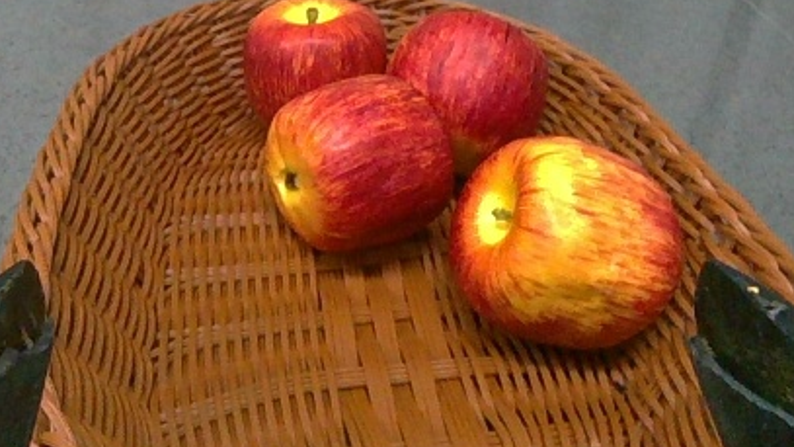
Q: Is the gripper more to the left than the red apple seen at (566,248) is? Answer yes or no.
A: yes
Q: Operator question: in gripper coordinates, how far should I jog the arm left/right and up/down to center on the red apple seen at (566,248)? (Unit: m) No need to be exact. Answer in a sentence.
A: The sideways and vertical offset from the gripper's axis to the red apple seen at (566,248) is 0.07 m to the right and 0.09 m down.
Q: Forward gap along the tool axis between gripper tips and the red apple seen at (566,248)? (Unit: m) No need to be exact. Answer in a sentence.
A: The gripper's remaining advance to be level with the red apple seen at (566,248) is 0.10 m.
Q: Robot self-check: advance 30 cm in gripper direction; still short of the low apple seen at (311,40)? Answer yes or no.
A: no
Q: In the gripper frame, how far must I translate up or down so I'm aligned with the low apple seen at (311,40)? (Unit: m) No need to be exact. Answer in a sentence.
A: In the end effector's frame, the vertical correction needed to align with the low apple seen at (311,40) is 0.08 m down.
